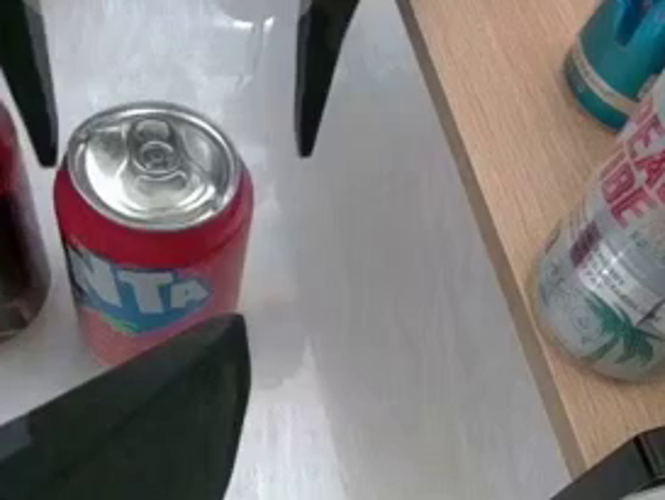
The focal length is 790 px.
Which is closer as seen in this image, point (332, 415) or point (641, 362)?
point (641, 362)

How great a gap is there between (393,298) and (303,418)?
0.253 feet

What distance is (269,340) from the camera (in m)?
0.382

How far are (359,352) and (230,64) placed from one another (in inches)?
7.46

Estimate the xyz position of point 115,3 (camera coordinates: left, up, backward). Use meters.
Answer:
(0.123, 0.143, -0.476)

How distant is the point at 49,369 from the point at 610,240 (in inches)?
10.19

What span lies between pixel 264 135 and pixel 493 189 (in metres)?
0.208

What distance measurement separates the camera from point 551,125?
0.281m

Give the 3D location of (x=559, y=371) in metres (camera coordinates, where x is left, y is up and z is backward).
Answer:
(-0.066, -0.035, -0.225)

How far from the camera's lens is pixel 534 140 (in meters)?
0.276

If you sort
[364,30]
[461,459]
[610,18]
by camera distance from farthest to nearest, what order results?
[364,30]
[461,459]
[610,18]

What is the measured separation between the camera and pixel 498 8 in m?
0.310

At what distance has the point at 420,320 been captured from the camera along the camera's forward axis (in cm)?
39.9

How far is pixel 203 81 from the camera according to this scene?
1.499ft

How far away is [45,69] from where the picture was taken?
0.874 feet

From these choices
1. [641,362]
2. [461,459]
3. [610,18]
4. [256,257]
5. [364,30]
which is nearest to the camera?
[641,362]

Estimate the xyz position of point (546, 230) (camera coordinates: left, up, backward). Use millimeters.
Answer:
(-71, 6, -255)

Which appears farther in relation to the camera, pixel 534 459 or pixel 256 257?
pixel 256 257

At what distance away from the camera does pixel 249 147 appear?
43.8 cm

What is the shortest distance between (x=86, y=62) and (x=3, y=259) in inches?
6.90

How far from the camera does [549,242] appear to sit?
231 millimetres

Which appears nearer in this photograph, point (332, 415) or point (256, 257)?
point (332, 415)

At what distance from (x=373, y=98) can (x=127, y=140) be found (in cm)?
22.3
